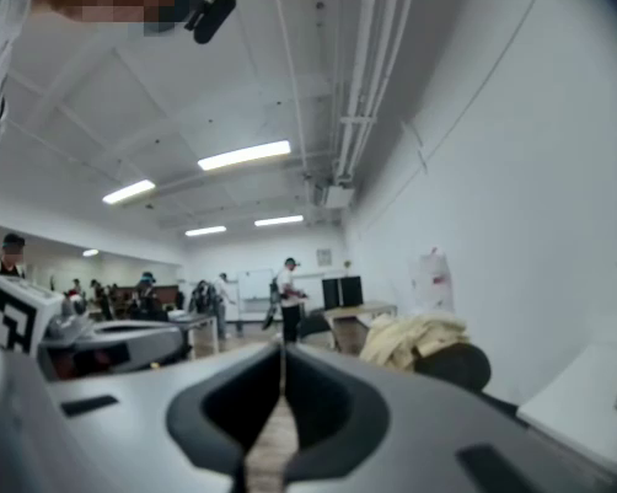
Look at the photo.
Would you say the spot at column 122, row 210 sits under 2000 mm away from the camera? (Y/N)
N
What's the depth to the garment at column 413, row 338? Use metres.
Around 0.349 m.
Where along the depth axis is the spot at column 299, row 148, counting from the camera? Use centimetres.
That's 320.8 cm.
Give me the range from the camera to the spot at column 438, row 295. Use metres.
The depth is 1.432 m.
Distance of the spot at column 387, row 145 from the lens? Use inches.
The spot at column 387, row 145 sits about 88.5 in away.
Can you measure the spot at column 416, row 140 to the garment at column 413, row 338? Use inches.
The distance is about 78.3 in.
